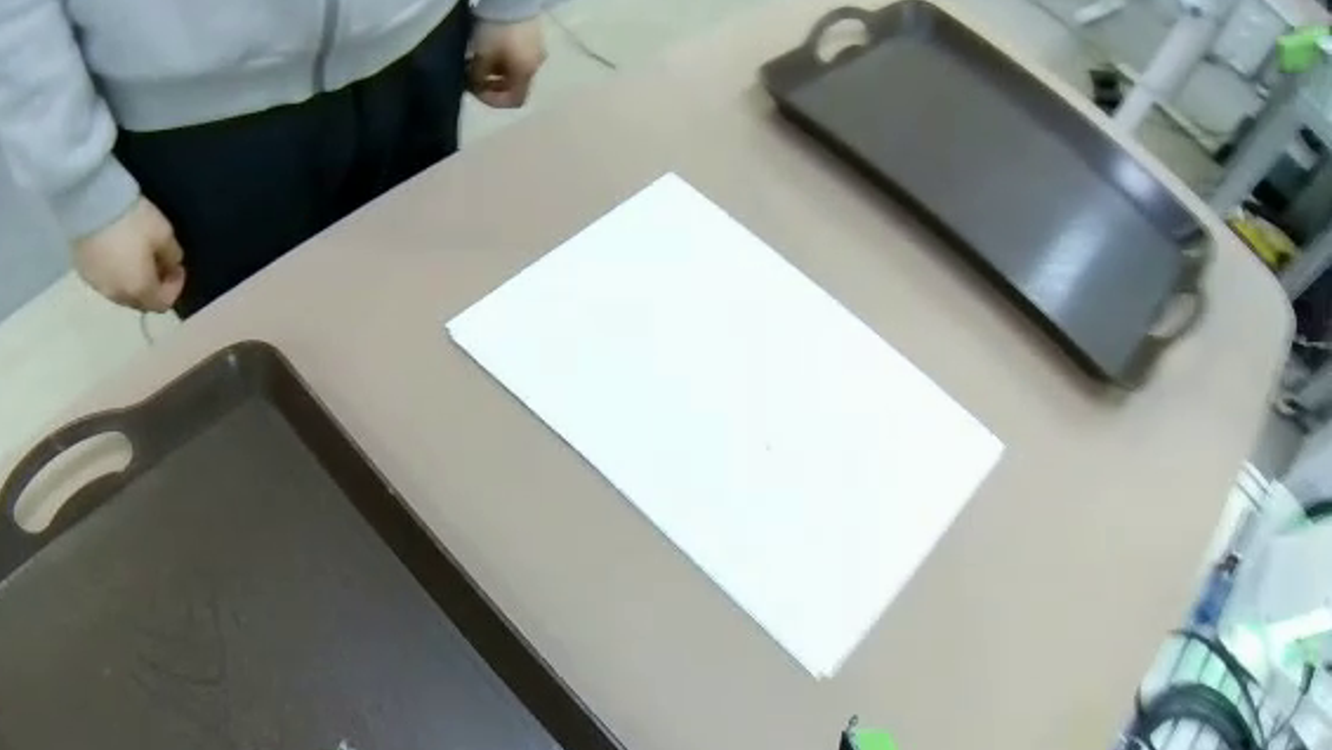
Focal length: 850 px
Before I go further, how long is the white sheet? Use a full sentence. In real life, the white sheet is about 0.303 metres long.
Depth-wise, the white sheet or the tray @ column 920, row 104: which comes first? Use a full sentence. When the white sheet and the tray @ column 920, row 104 are compared by distance to the camera, the closer is the white sheet.
